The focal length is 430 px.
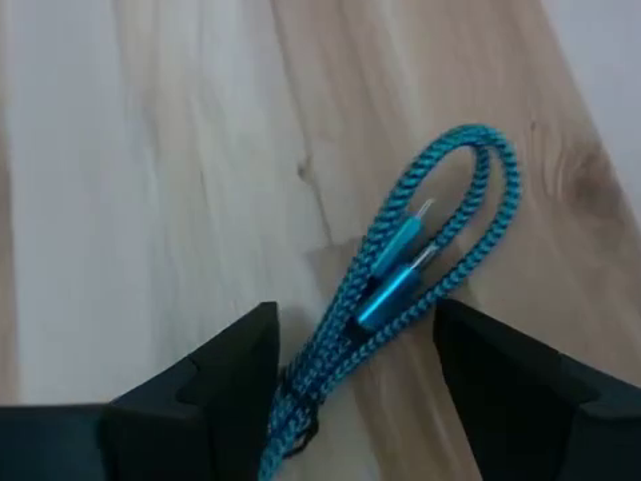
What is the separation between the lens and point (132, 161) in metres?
0.136

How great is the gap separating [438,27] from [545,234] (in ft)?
0.222

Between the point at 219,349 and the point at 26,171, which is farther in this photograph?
the point at 26,171

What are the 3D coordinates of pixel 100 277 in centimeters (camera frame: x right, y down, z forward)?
(-6.6, 1.1, 12.9)

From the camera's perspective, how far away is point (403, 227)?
110 mm

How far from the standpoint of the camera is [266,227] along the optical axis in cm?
12.4

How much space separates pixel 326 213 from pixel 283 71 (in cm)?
4.7

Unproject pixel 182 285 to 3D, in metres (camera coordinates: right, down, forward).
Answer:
(-0.040, 0.013, 0.125)

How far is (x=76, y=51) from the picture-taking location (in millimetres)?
148

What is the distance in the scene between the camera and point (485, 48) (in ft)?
0.407

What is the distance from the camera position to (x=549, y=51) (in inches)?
4.76

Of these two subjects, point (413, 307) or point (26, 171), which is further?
point (26, 171)

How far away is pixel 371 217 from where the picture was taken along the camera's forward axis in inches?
4.72

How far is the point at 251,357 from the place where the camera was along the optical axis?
0.076m

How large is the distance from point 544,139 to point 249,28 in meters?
0.095

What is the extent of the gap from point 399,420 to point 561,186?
7.4 cm

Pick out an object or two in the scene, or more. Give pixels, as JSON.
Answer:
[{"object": "teal cable", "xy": [409, 274]}]
